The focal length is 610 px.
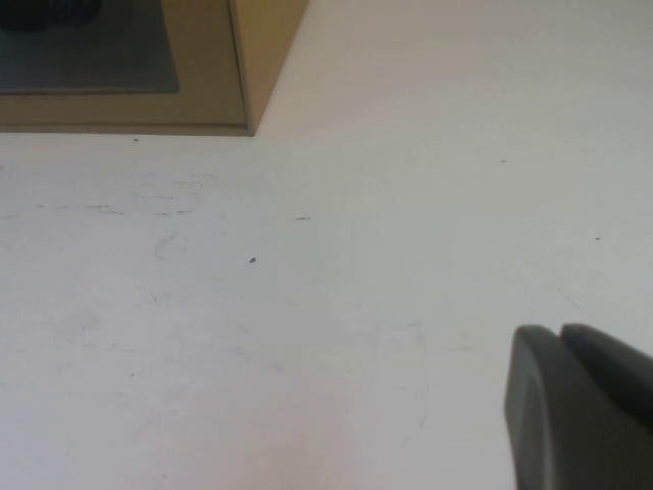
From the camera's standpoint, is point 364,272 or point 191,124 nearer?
point 364,272

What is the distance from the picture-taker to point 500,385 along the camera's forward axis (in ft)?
0.897

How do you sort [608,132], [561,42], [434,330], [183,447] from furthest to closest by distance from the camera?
[561,42] → [608,132] → [434,330] → [183,447]

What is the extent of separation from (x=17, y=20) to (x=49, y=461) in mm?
315

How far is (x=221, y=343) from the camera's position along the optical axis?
30.5 cm

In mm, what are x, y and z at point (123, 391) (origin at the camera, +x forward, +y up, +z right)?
(287, -65, -90)

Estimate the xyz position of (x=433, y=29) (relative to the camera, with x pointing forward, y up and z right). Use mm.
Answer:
(589, 212, 109)

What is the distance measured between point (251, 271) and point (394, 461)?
5.44 inches

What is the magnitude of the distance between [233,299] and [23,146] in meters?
0.255

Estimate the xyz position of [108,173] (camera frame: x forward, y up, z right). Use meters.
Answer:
(0.436, 0.056, -0.147)

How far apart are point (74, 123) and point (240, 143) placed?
0.438 ft

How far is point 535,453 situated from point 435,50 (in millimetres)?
530

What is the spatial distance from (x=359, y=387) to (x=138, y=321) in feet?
0.403

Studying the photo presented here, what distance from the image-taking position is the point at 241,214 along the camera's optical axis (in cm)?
38.6

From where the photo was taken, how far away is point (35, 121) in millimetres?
483

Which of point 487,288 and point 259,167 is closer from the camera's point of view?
point 487,288

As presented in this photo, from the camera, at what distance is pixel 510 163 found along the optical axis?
1.330ft

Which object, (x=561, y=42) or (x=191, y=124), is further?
(x=561, y=42)

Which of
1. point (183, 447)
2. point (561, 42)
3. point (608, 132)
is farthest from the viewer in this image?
point (561, 42)

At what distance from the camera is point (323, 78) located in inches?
20.72

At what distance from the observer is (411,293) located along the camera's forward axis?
321 millimetres

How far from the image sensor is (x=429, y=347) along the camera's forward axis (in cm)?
29.3

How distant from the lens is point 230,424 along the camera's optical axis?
0.269m
